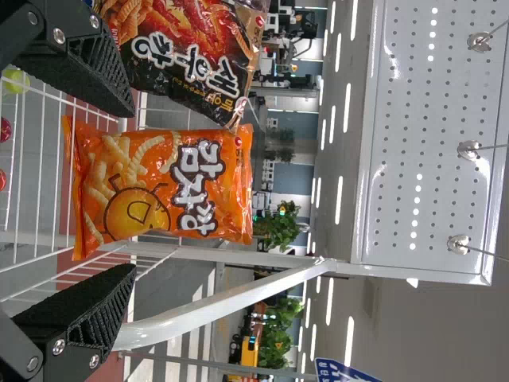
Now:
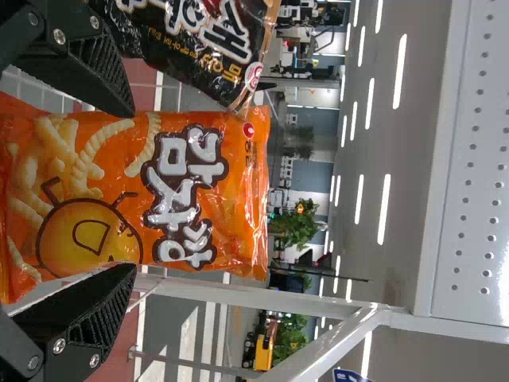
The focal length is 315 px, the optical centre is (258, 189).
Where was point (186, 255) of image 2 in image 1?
[198, 225]
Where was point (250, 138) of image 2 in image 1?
[239, 146]
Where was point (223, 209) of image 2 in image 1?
[222, 194]
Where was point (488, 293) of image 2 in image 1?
[397, 246]
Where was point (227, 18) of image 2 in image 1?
[223, 70]
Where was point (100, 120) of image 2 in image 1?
[143, 137]
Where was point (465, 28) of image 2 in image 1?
[377, 74]
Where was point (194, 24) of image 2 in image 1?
[203, 75]
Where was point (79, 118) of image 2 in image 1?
[130, 136]
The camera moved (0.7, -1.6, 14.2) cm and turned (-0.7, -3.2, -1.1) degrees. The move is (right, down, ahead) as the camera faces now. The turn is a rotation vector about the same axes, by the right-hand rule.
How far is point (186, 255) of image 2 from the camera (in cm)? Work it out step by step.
In image 1: (198, 225)
Lens distortion: small
With the camera's turn undone = (198, 225) rotated by (0.7, 3.2, 1.1) degrees = (215, 220)
Shift in y = 220 − 255 = -35 px
Pixels from centre = 220 − 189 = 31 px
Depth = (focal length × move down − pixels from centre × move ahead) ÷ shift = (315 × (-1.6) − 31 × 14.2) ÷ (-35) = (-504 − 440.2) ÷ (-35) = -944.2 ÷ (-35) = 27.0 cm
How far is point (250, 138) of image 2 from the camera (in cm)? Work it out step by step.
In image 1: (239, 146)
Lens distortion: small
With the camera's turn undone = (239, 146) rotated by (0.7, 3.2, 1.1) degrees = (257, 142)
Shift in x = 257 − 250 = 7 px, too small to triangulate
Depth by eye ≈ 28.4 cm
